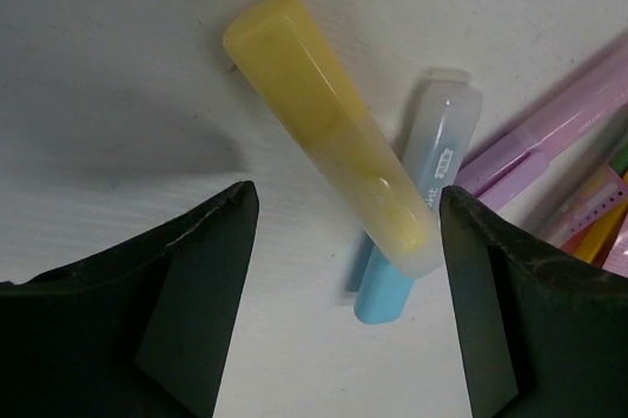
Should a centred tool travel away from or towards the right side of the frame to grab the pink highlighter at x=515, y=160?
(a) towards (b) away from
(a) towards
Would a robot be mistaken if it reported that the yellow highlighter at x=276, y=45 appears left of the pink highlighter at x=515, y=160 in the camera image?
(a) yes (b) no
(b) no
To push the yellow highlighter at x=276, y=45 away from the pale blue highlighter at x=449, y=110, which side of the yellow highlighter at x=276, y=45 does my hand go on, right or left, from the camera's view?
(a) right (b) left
(a) right
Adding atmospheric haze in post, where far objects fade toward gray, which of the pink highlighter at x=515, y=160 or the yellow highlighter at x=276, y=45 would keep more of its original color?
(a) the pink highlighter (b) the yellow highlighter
(b) the yellow highlighter
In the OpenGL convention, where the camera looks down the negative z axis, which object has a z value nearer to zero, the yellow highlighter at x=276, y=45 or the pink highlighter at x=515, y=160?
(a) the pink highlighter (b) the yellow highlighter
(b) the yellow highlighter
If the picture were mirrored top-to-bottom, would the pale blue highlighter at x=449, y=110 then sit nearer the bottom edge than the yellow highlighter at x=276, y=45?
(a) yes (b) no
(b) no
